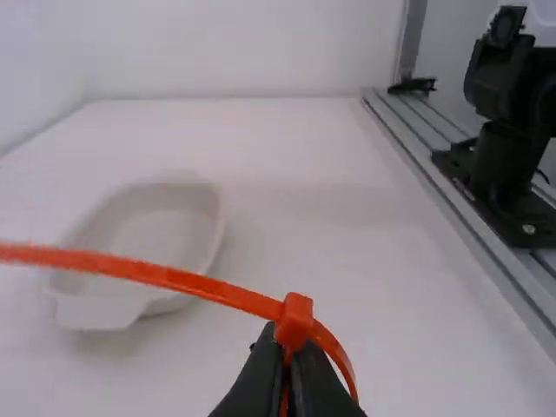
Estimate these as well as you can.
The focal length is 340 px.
### which of the point at (116, 349) and the point at (208, 189) does the camera see from farther away
the point at (208, 189)

### Is the point at (252, 329) nearer the camera than the point at (251, 241), or is it the reverse?
the point at (252, 329)

### How far does the camera sit from the point at (367, 176)? Roughly is fine.
494 millimetres

### Next: the point at (479, 347) or the point at (34, 160), which is closer to the camera?
the point at (479, 347)

### I'd like to know the distance between the point at (479, 347) and the point at (34, 160). Roughly is fine.
650 millimetres

### How far off is the point at (116, 349) from the point at (208, 189)? Roughly is fine.
194 millimetres

### What is the direct line distance between the point at (251, 241) and the point at (367, 176)? Roughly is fine.
217 millimetres

